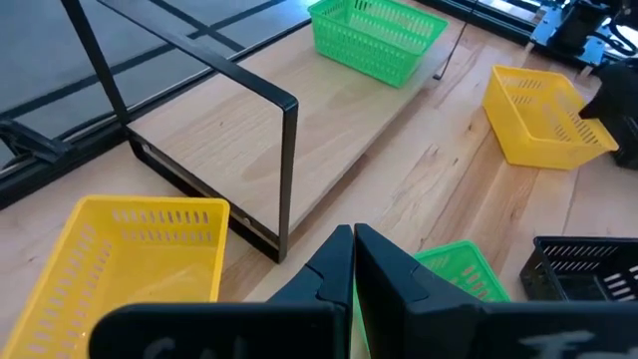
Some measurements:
Q1. Is the spot at (604, 99) out past 70 centimetres from the camera? Return a boolean.
A1. False

Q2. Tell me whether the spot at (407, 148) is closer to the camera than the spot at (598, 64). Return a boolean.
A2. True

Q3. camera-to-spot at (186, 15) minus camera-to-spot at (280, 270)?
A3. That's about 191.6 centimetres.

Q4. What's the straight distance from the spot at (186, 15) over to the spot at (230, 82)?
A4. Just about 225.9 centimetres.

Q5. What is the distance between the camera and the spot at (230, 82)?
A5. It's roughly 37.8 centimetres from the lens.

